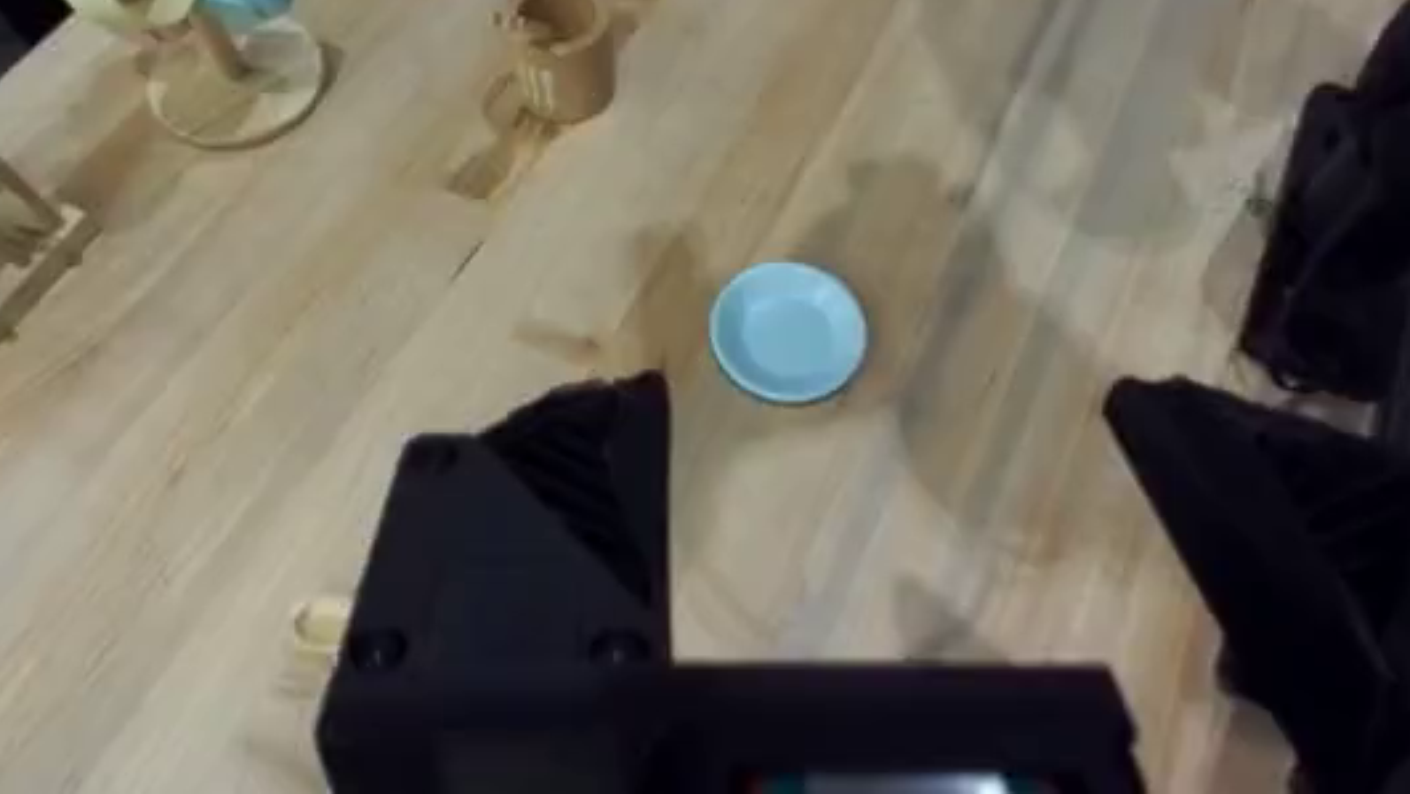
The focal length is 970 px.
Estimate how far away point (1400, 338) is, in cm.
48.4
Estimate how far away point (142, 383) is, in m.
0.486
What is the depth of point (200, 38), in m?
0.540
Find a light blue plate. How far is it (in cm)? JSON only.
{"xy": [787, 330], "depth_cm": 49.9}
